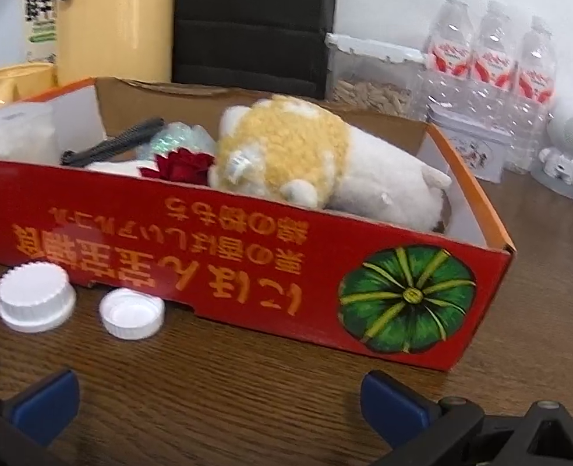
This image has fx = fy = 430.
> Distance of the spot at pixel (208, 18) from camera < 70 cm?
Yes.
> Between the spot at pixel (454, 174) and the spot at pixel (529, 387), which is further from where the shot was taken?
It's the spot at pixel (454, 174).
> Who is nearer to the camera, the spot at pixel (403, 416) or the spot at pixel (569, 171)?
The spot at pixel (403, 416), it seems.
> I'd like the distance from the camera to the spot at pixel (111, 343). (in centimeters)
The camera is 18.4 cm from the spot at pixel (111, 343).
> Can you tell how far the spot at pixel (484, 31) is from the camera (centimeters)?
Estimated at 50.4 cm.
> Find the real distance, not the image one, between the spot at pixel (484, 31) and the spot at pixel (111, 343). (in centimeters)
I'd say 58.2 cm.
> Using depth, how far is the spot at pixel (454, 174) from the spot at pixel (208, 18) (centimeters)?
They're about 40.0 cm apart.
